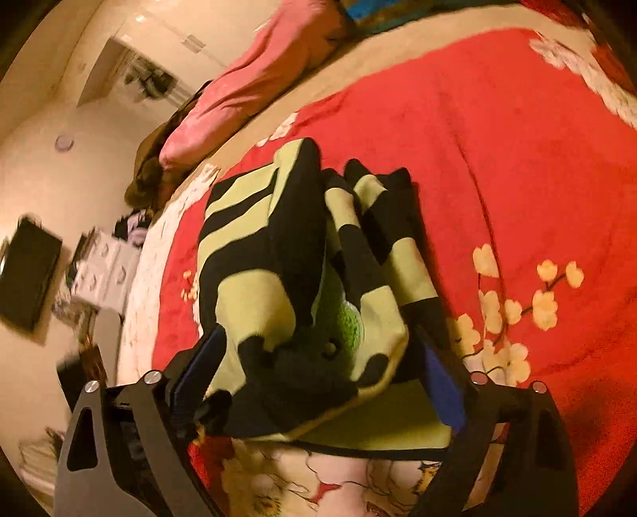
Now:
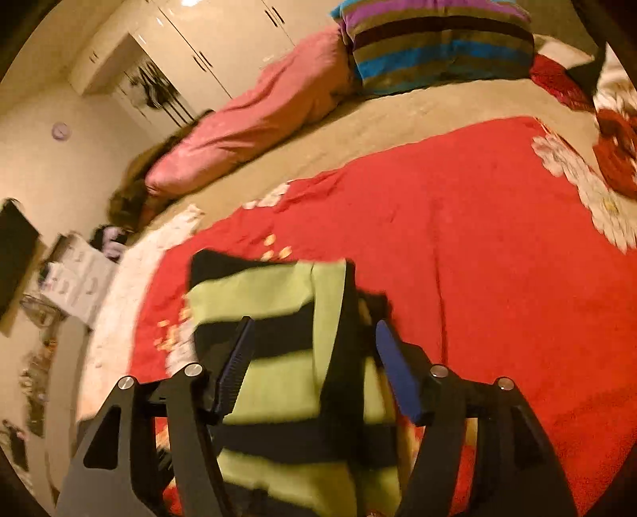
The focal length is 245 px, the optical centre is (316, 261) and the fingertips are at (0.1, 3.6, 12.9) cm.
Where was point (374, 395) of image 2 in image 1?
[411, 265]
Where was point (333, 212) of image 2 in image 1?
[344, 123]
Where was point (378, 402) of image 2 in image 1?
[417, 272]
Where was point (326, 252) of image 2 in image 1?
[342, 157]
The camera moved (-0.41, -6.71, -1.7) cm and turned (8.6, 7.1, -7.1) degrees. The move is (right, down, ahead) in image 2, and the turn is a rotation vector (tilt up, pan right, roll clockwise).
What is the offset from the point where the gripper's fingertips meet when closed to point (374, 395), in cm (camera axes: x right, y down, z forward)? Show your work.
Match in image 1: (411, 265)
Lens distortion: too large to triangulate
Depth by eye ≈ 15.2 cm
Right of the camera ≈ 4.1 cm
Down from the camera ≈ 9.6 cm
Offset = (right, down, depth) − fingertips = (4.1, 9.6, 15.2) − (0.1, 3.6, 12.9) = (4.0, 6.0, 2.3) cm
Between the fingers? no
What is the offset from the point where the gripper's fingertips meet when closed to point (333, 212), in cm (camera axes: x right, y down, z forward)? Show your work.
Match in image 1: (344, 123)
Lens distortion: too large to triangulate
Depth by eye ≈ 32.8 cm
Right of the camera ≈ 2.4 cm
Down from the camera ≈ -6.7 cm
Offset = (right, down, depth) − fingertips = (2.4, -6.7, 32.8) − (0.1, 3.6, 12.9) = (2.3, -10.3, 19.9) cm
Between the fingers? no
